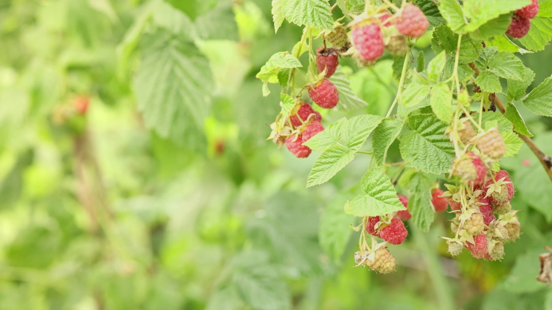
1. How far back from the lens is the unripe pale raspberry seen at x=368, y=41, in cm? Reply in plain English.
The distance from the camera to the unripe pale raspberry seen at x=368, y=41 is 33 cm.
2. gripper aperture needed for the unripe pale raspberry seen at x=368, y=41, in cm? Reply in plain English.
A grasp on the unripe pale raspberry seen at x=368, y=41 requires a jaw opening of about 2 cm.
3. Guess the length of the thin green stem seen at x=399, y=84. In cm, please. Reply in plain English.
In real life, the thin green stem seen at x=399, y=84 is about 4 cm long.
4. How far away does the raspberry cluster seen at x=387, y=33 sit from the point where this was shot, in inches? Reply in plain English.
The depth of the raspberry cluster seen at x=387, y=33 is 13 in.
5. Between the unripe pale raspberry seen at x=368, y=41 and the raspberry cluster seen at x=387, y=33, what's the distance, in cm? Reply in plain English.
From the unripe pale raspberry seen at x=368, y=41 to the raspberry cluster seen at x=387, y=33 it is 1 cm.
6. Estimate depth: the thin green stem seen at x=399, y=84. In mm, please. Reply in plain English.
From where the picture was taken, the thin green stem seen at x=399, y=84 is about 372 mm away.
